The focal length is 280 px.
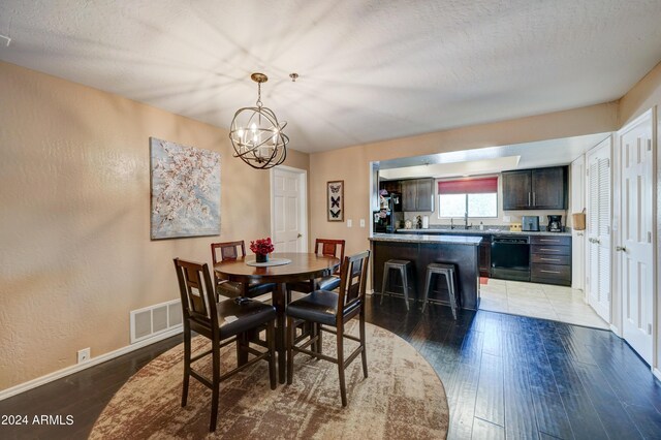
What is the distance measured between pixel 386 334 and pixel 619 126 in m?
3.20

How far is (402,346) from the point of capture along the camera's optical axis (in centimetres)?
271

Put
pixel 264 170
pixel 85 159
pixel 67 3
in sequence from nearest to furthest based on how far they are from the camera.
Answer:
pixel 67 3 → pixel 85 159 → pixel 264 170

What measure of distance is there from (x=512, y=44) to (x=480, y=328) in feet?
8.99

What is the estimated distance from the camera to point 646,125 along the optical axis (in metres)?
2.37

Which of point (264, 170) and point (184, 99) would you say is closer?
point (184, 99)

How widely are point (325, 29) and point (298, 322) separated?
2.27 m

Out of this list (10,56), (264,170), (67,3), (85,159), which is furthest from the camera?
(264,170)

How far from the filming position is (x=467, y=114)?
315 cm

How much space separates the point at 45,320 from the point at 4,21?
2.06 metres

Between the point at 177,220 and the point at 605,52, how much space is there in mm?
3978

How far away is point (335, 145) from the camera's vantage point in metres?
4.49

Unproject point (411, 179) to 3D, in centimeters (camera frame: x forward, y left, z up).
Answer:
(688, -200, 101)

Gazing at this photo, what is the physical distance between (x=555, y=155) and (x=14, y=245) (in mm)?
6192

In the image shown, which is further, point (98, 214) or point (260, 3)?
point (98, 214)

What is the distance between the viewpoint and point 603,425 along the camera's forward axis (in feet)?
5.53

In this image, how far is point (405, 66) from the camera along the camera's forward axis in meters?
2.16

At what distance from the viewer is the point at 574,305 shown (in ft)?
12.7

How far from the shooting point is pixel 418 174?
648cm

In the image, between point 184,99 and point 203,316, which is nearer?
point 203,316

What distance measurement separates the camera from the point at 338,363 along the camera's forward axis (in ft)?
6.18

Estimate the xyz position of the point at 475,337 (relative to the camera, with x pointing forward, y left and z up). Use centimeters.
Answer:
(292, -152, -123)

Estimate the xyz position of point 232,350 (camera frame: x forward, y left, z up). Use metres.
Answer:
(2.65, 0.93, -1.24)
